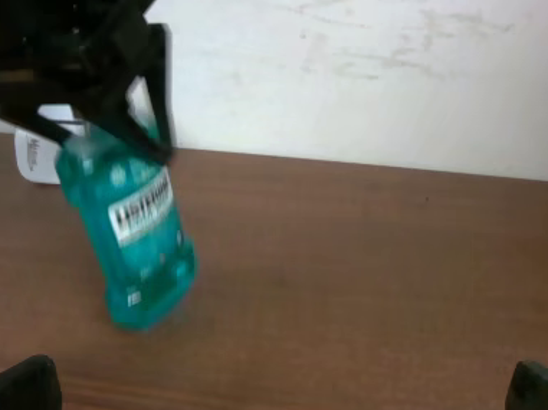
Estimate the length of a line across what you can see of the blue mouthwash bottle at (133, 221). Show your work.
Physical size ~ 5.5 cm
Endpoints: (90, 238), (175, 206)
Size in the image = sqrt((175 - 90)**2 + (238 - 206)**2) = 91 px
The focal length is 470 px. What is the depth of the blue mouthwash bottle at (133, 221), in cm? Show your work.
Depth = focal length * physical size / size in the image = 470 * 5.5 / 91 = 28.4 cm
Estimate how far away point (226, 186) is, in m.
0.55
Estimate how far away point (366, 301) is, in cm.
38.6
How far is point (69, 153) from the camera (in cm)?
26.4
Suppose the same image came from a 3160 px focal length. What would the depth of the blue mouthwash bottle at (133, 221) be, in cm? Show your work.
Depth = focal length * physical size / size in the image = 3160 * 5.5 / 91 = 191.0 cm
